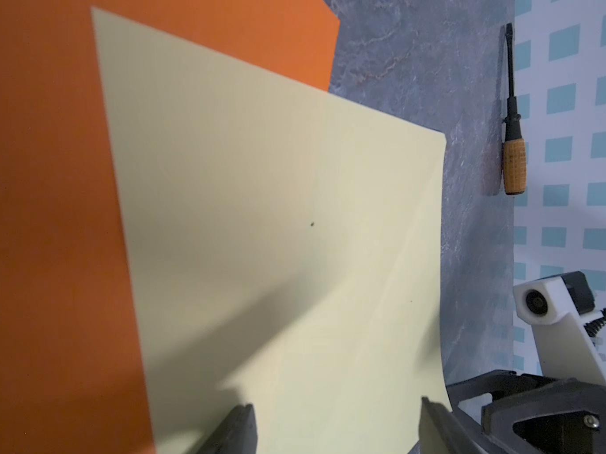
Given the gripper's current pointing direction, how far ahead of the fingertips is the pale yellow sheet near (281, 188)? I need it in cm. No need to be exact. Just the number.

4

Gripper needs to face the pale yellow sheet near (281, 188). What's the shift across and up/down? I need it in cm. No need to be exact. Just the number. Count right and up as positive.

[-2, +6]

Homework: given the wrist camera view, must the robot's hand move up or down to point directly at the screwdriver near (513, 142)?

up

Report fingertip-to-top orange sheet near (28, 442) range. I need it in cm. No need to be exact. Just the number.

7

